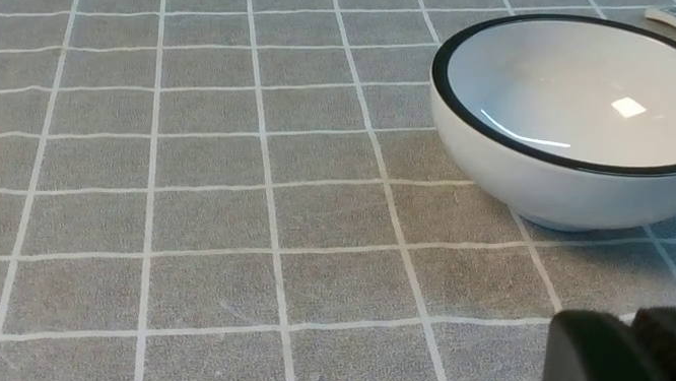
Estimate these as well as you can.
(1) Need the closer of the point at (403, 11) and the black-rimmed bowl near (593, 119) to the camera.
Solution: It looks like the black-rimmed bowl near (593, 119) is nearer.
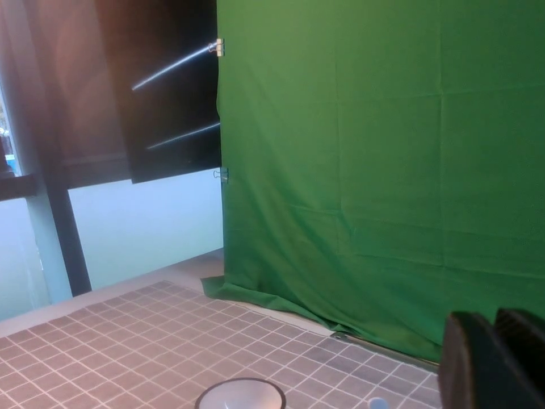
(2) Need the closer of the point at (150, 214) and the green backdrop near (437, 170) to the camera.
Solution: It looks like the green backdrop near (437, 170) is nearer.
